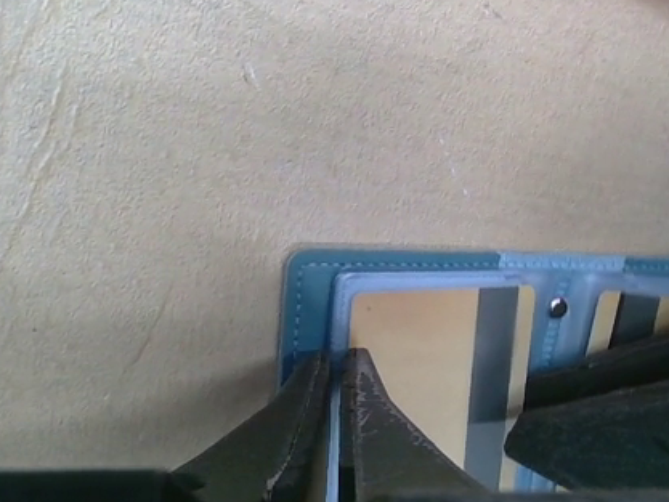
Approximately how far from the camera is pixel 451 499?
0.032 m

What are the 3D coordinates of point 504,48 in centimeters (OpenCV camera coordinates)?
(4.3, -5.1, 15.4)

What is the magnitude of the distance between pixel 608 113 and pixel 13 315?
0.156 meters

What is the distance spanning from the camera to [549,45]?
0.520 ft

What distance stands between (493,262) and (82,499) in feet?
0.478

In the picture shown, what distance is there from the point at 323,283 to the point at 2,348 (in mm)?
69

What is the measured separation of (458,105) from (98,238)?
0.089 meters

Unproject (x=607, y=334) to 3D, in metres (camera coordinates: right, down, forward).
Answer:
(0.082, 0.025, 0.183)

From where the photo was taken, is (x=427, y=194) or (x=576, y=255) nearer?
(x=427, y=194)

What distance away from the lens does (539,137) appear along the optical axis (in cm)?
16.4

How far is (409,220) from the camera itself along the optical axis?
0.156 m

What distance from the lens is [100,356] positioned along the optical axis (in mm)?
137

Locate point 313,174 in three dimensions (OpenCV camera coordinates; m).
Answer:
(-0.005, -0.018, 0.144)

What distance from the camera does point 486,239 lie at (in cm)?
16.5

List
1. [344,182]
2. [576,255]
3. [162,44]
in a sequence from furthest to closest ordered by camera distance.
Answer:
[576,255] > [344,182] > [162,44]

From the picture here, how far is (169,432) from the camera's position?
0.147 m

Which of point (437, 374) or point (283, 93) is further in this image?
point (437, 374)

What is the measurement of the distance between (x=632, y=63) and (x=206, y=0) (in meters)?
0.117

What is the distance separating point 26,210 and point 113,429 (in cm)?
5.2

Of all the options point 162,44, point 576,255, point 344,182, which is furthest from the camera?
point 576,255

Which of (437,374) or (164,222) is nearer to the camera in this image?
(164,222)

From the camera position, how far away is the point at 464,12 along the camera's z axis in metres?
0.148

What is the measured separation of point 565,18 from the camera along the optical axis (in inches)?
6.23
